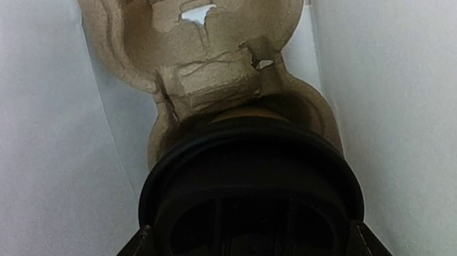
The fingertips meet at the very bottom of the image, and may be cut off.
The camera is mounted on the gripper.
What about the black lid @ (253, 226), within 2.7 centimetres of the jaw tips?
yes
